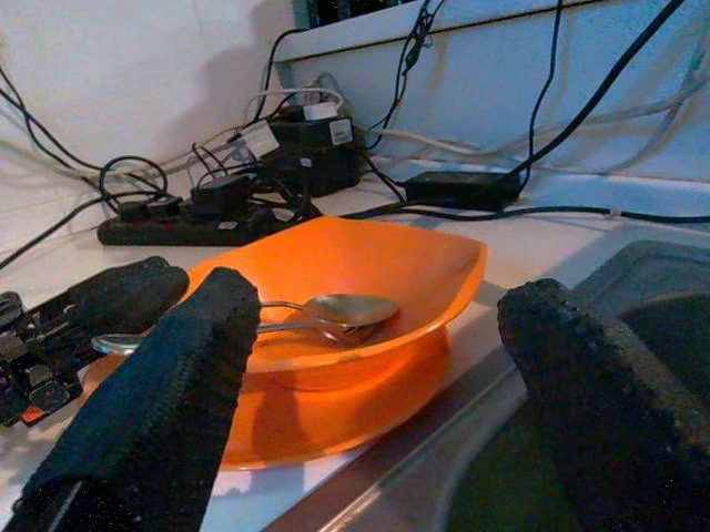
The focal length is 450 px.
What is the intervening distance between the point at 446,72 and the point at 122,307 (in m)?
0.468

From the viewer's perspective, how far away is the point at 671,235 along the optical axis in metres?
0.386

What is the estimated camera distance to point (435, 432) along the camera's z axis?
0.732ft

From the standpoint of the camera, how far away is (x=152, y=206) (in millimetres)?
573

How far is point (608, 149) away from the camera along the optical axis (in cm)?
43.4

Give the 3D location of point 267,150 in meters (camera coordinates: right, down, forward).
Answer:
(-0.130, -0.162, 0.665)

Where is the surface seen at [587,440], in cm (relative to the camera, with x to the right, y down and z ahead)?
(3.8, 3.0, 7.2)

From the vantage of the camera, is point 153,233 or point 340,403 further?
point 153,233

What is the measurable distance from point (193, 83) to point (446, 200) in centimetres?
48.4

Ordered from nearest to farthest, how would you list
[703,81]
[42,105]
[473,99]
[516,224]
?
[703,81]
[516,224]
[473,99]
[42,105]

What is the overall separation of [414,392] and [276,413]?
0.247 ft

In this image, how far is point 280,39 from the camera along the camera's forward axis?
0.782 metres

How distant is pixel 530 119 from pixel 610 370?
462mm

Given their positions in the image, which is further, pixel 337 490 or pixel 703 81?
pixel 703 81

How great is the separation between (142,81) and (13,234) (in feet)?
0.961

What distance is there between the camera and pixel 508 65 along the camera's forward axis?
18.49 inches

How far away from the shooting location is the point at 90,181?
66.8cm

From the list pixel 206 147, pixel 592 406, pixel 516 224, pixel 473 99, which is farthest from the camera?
pixel 206 147

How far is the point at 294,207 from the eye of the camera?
572mm

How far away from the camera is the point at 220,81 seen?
2.493 feet

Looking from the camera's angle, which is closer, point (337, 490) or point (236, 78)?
point (337, 490)

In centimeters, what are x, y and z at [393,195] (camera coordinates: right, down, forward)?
(5.3, -8.7, 61.5)

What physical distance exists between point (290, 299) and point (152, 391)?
267mm
